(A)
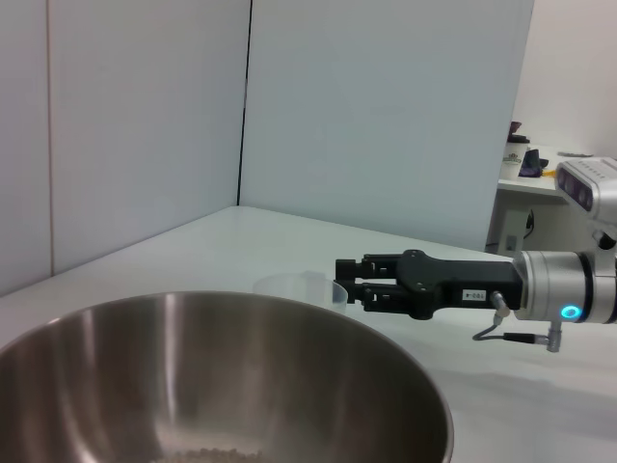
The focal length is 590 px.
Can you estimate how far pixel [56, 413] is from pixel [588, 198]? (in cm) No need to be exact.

about 36cm

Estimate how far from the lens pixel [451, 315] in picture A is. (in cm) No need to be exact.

about 61cm

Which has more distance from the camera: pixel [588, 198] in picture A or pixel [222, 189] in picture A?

pixel [222, 189] in picture A

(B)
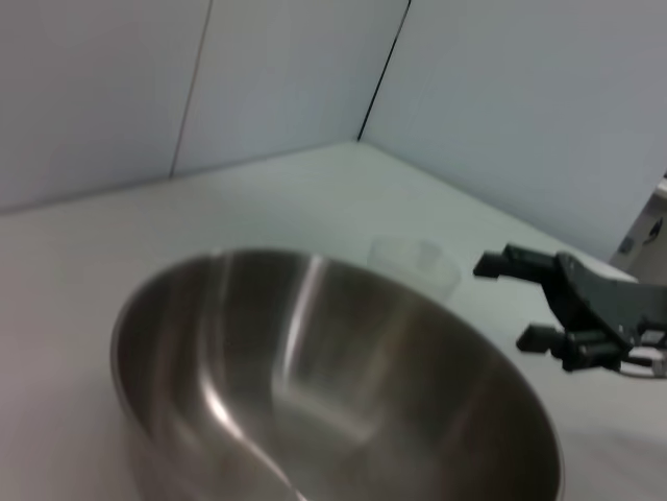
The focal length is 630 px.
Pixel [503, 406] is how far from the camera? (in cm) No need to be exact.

about 38cm

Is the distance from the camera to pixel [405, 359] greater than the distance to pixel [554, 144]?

no

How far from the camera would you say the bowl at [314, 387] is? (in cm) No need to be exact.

about 41cm

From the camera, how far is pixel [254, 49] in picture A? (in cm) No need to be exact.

about 91cm

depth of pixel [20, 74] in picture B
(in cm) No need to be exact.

about 42cm

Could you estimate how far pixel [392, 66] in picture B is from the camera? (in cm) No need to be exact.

about 92cm

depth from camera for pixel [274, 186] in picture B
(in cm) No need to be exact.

about 78cm

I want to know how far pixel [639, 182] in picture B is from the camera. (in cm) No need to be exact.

about 83cm

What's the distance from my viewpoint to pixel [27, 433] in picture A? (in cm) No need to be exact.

about 30cm

